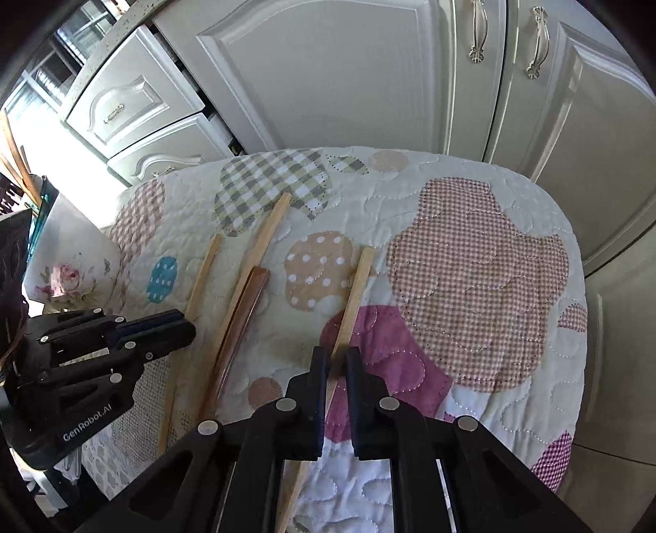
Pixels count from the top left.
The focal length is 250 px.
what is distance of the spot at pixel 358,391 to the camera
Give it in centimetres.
Around 8.5 centimetres.
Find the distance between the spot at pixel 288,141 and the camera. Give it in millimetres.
Around 393 millimetres.
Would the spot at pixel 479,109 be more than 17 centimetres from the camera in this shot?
Yep.
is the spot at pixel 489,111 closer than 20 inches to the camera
Yep.
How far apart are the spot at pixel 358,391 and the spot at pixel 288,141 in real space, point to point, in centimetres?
Around 44.1 centimetres.
